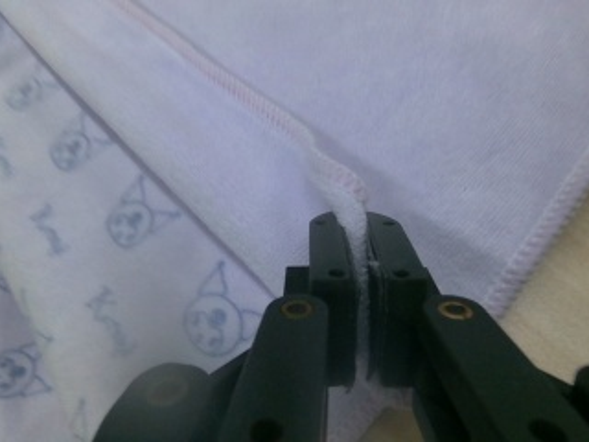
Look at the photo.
[request] Need the closer of the point at (x=398, y=260) and the point at (x=352, y=87) to the camera.
[reply] point at (x=398, y=260)
[request] How far back from the lens is the point at (x=76, y=286) in cm?
[reply] 14
[request] Tell me the distance from the camera to the point at (x=247, y=94). I need it in cm.
[reply] 16
